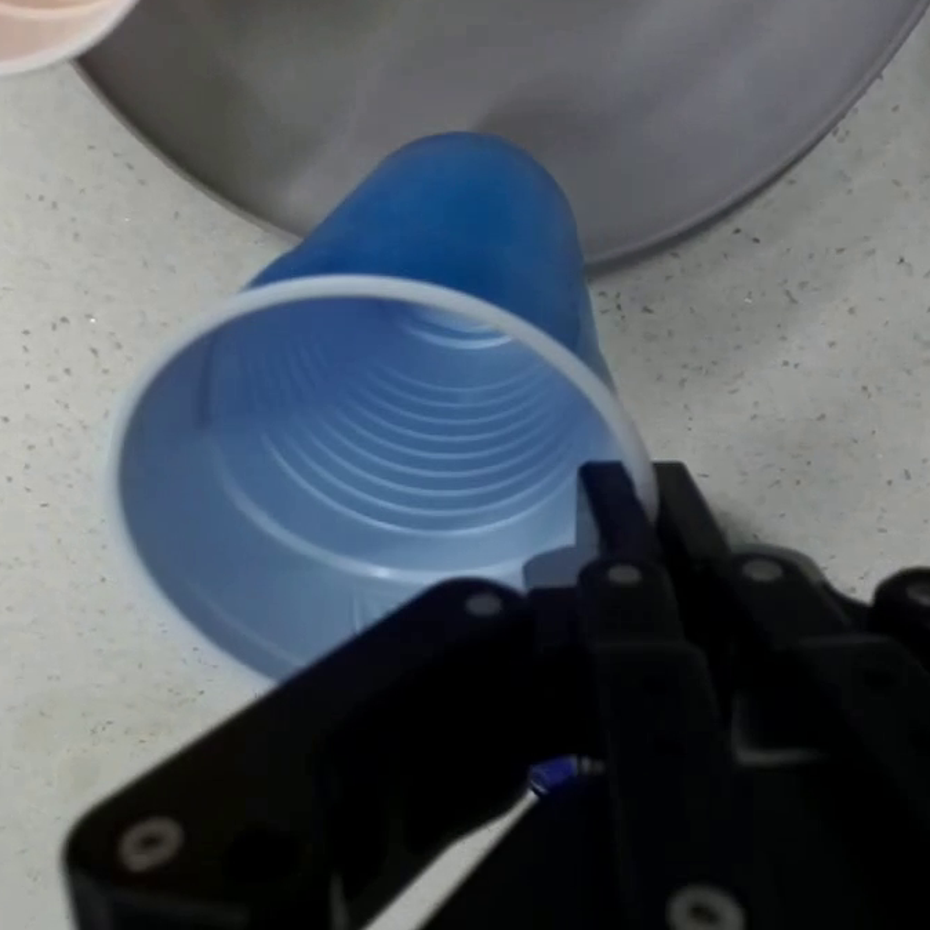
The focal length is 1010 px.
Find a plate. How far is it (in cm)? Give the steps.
Position in the image: (720, 61)
Edge pixels: (109, 101), (856, 101)
Apparent size = 856 - 109 = 747 px
Actual size: about 21.4 cm
Distance from the camera = focal length * actual size / apparent size = 1010 * 21.4 / 747 = 28.9 cm
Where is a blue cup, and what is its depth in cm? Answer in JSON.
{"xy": [388, 404], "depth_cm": 23.3}
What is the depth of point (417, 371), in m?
0.243
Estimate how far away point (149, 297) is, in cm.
34.2
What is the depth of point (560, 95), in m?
0.295
